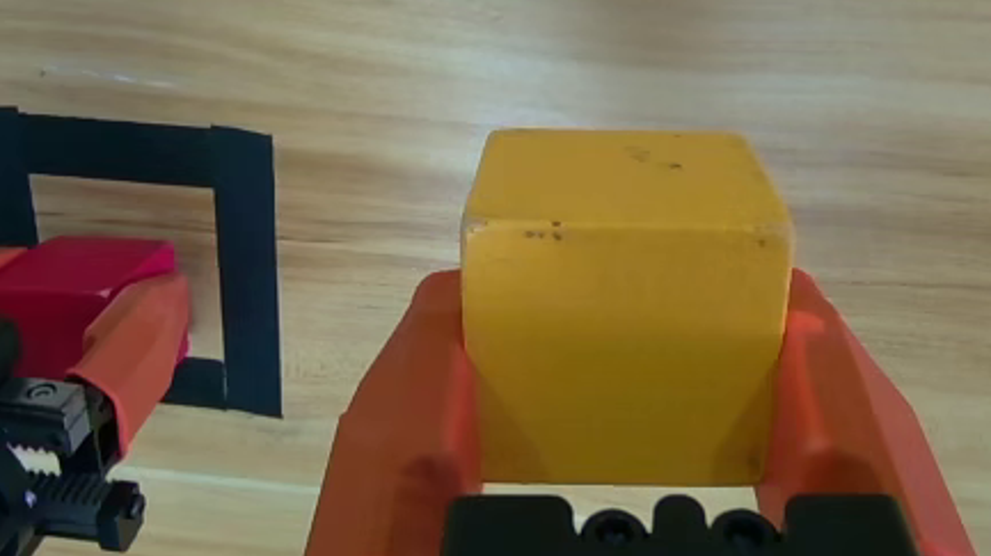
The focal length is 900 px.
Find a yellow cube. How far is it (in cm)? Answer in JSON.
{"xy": [625, 255], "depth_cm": 11.1}
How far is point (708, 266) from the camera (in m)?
0.111
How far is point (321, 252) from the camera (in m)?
0.294
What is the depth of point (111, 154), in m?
0.286
